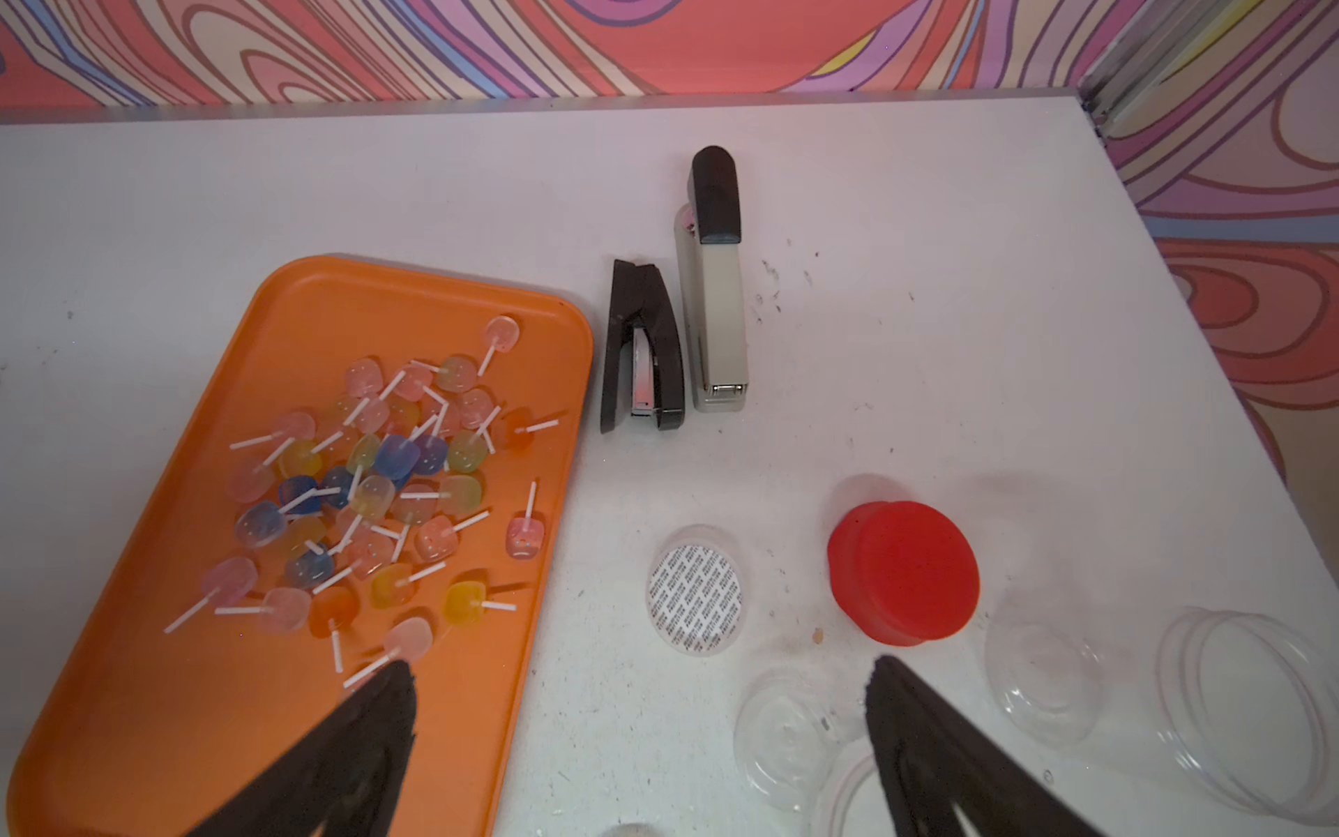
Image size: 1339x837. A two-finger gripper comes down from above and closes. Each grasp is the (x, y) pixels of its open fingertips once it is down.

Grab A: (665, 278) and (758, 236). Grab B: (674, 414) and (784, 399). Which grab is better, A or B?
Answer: A

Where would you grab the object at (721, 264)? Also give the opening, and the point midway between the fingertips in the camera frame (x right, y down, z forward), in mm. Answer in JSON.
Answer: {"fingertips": [[676, 287], [748, 285]], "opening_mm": 47, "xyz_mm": [42, -79, 301]}

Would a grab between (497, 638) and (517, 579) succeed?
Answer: Yes

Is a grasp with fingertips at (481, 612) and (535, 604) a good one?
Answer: No

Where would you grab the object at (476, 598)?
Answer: [[494, 651], [515, 566]]

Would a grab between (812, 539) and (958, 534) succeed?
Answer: Yes

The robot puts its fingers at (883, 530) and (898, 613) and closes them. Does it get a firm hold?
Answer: No

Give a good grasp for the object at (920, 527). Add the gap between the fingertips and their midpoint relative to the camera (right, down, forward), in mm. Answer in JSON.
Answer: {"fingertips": [[866, 487], [916, 665]], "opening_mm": 90, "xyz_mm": [137, 80, 263]}

